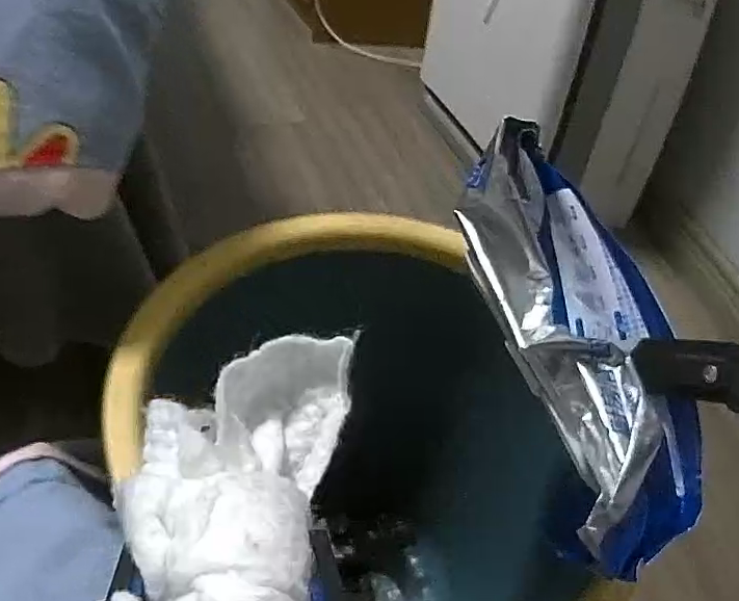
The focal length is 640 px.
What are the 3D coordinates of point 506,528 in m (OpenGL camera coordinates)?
(0.094, -0.143, -0.391)

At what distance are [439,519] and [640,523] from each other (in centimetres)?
30.4

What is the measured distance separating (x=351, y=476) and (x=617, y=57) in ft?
2.021

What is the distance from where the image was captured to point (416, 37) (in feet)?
4.337

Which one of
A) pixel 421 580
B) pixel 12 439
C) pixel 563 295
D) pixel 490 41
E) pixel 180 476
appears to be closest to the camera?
pixel 180 476

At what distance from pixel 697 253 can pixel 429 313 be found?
0.678m

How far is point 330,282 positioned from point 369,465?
6.35 inches

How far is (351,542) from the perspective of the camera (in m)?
0.437

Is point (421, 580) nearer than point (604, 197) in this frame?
Yes

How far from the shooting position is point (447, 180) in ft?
3.102

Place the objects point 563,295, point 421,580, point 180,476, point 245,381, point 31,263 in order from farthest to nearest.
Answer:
point 421,580
point 31,263
point 563,295
point 245,381
point 180,476

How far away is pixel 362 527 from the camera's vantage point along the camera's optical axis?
0.452 meters

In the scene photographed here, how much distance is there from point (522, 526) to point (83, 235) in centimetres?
33.9

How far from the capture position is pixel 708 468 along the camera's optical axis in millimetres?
642

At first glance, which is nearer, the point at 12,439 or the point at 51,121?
the point at 51,121

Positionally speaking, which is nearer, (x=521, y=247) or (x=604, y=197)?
(x=521, y=247)

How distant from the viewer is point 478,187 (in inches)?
8.39

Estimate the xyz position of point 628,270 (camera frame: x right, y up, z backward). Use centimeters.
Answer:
(9.2, 1.3, -21.4)

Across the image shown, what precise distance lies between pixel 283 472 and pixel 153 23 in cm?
22.3

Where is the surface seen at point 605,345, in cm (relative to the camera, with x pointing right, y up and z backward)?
(7.7, -1.2, -19.9)

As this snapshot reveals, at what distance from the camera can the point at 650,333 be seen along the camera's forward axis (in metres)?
0.205

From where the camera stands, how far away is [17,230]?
0.358 meters

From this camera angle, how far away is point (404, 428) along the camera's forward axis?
17.43 inches
